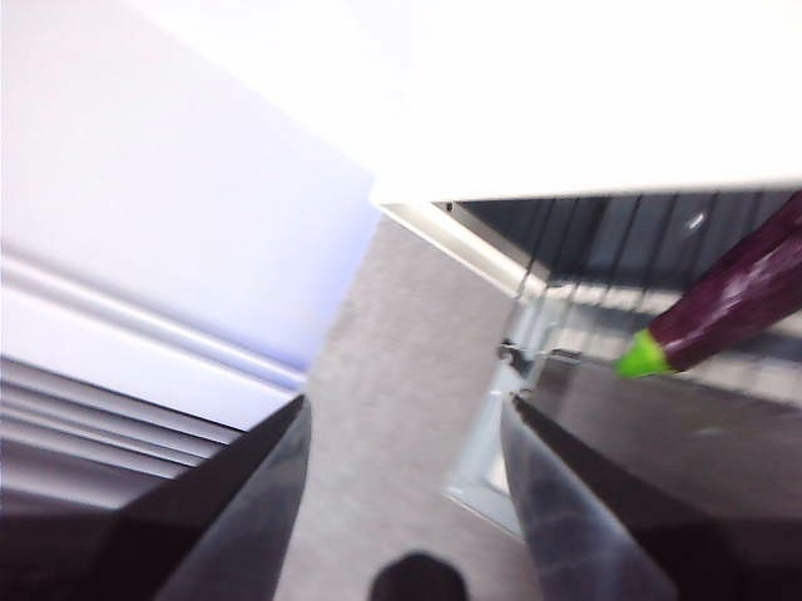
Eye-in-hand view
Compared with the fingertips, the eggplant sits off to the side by 149 mm to the right.
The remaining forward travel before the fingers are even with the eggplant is 118 mm.
